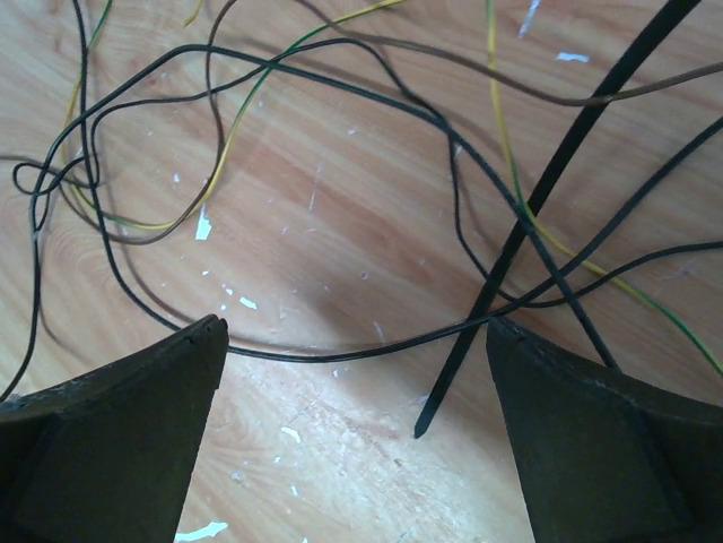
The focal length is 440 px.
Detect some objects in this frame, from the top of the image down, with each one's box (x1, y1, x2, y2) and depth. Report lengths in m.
1. black cable: [415, 0, 699, 438], 0.137 m
2. black cable: [12, 157, 89, 197], 0.230 m
3. black cable: [524, 241, 723, 309], 0.131 m

